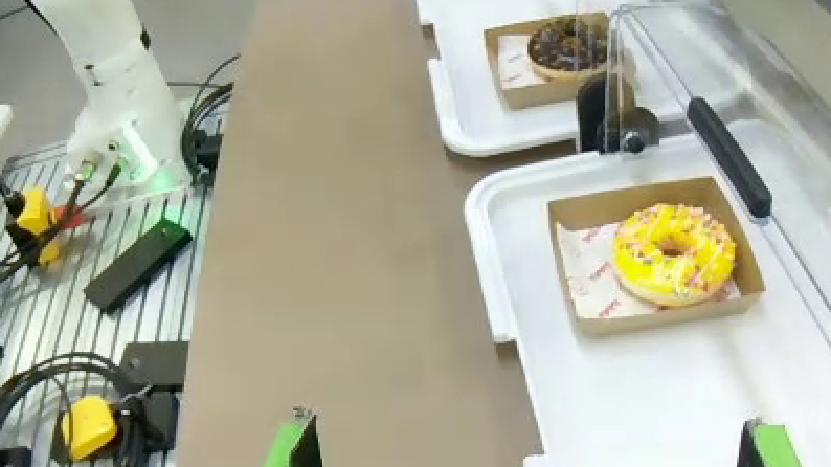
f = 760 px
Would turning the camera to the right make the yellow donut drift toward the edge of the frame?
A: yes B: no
B
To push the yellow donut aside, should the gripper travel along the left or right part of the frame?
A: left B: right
B
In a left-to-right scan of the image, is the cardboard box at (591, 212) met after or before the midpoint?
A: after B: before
A
